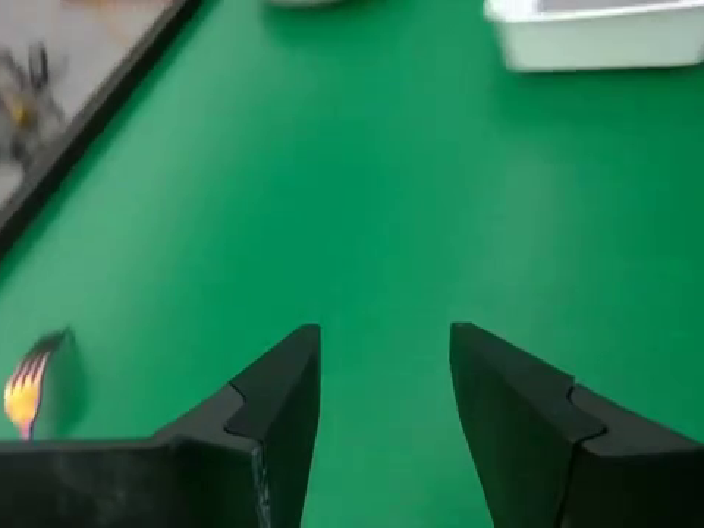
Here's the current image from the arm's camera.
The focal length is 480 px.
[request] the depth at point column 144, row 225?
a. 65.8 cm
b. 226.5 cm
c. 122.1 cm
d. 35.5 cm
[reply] d.
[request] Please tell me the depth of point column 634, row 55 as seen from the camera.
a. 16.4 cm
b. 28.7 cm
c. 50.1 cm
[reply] b.
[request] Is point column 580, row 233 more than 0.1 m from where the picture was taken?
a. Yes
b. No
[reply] a.
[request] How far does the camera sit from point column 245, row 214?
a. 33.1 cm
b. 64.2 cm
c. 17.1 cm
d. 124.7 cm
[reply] a.
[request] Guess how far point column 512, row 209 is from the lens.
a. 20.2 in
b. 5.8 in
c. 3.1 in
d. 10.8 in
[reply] d.
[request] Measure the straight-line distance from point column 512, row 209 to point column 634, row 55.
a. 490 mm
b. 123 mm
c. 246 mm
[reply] b.
